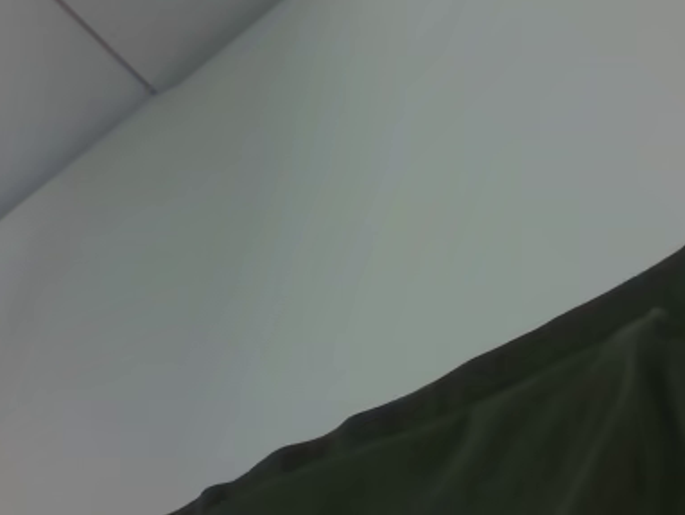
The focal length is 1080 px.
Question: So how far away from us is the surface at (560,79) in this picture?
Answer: 50.9 cm

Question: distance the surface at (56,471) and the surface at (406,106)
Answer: 28.5 cm

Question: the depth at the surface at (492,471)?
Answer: 33.7 cm

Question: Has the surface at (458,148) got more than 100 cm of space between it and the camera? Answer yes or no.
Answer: no

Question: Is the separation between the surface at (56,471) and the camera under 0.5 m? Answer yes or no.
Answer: no

